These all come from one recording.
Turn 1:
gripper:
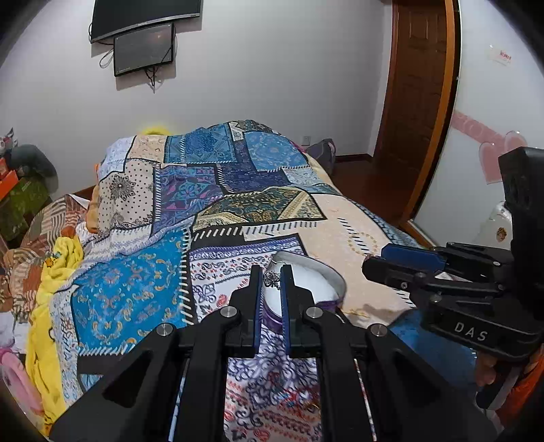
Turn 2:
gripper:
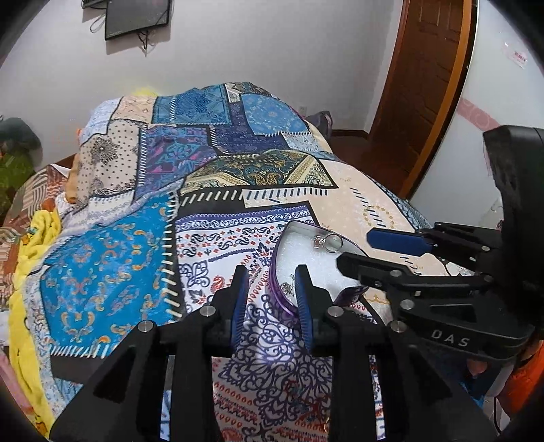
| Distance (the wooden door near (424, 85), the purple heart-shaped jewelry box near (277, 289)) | 1970 mm. |
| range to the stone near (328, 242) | 203 mm. |
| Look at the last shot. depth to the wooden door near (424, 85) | 1113 mm. |
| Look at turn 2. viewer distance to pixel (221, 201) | 239 mm. |
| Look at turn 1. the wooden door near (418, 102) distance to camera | 1265 mm. |
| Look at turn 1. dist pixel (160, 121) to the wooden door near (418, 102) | 2051 mm. |
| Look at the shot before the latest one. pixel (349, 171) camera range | 1903 mm. |
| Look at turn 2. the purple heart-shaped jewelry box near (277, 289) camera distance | 151 mm. |
